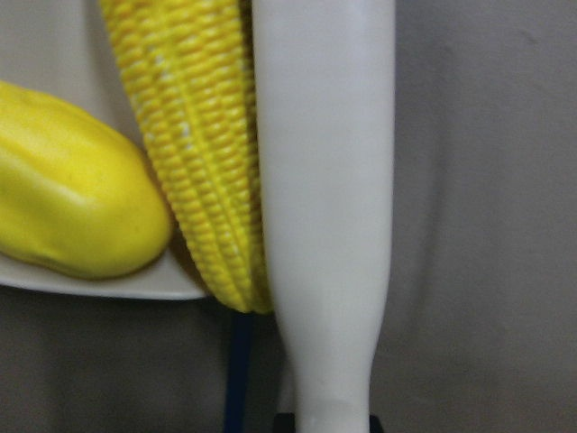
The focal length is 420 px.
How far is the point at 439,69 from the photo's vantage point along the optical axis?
17.6 centimetres

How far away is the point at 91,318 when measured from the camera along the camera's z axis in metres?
0.205

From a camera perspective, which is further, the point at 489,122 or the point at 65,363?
the point at 65,363

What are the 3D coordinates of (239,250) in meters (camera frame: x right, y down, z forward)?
(-0.017, 0.012, 0.137)

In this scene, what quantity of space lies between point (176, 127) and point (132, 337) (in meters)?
0.126

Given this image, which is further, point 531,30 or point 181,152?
point 531,30

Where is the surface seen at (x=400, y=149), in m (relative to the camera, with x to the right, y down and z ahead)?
(0.049, -0.029, 0.184)

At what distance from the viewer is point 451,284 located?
0.197 metres

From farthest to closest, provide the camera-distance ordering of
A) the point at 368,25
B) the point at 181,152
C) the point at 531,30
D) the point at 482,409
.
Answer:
1. the point at 482,409
2. the point at 531,30
3. the point at 181,152
4. the point at 368,25

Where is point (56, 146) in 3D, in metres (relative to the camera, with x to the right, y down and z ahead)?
(-0.078, -0.023, 0.139)

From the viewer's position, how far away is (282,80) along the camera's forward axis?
4.27 inches

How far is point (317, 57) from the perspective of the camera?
104 millimetres

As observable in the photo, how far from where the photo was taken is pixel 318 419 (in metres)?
0.120

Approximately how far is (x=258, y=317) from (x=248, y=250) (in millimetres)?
75

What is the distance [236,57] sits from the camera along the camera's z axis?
0.409 ft

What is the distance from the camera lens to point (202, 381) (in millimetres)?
211

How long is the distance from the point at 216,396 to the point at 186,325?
0.042 meters

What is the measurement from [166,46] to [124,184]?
48 mm

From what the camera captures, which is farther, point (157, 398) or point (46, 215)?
point (157, 398)

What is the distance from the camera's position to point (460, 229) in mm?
191

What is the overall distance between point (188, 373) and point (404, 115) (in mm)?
162

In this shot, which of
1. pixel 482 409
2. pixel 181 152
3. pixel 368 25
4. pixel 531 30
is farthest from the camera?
pixel 482 409

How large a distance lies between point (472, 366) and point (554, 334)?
42mm
